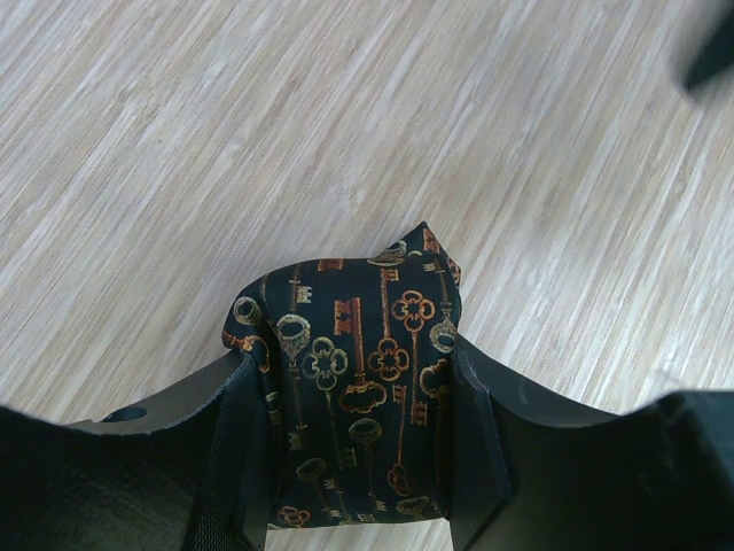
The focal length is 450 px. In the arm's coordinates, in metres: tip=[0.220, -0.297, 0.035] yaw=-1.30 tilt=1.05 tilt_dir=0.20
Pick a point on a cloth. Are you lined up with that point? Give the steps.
Cloth: at (348, 338)
Going straight down, the gripper lands at: (358, 333)
Offset right in the picture ≈ -0.007 m
Offset up in the picture ≈ -0.003 m
Picture right, in the arm's axes = (cos(yaw), sin(yaw)) = (cos(-1.30), sin(-1.30)) = (0.267, -0.964)
Picture up, in the arm's axes = (-sin(yaw), cos(yaw)) = (0.964, 0.267)
Move = offset right × picture right + offset up × picture up = -0.007 × (0.267, -0.964) + (-0.003) × (0.964, 0.267) = (-0.005, 0.006) m
Target = tip + move = (0.220, -0.297) + (-0.005, 0.006) = (0.215, -0.291) m
Length of the move = √((-0.005)² + 0.006²) = 0.008 m
Lined up (within 0.02 m)? 0.008 < 0.02, so yes
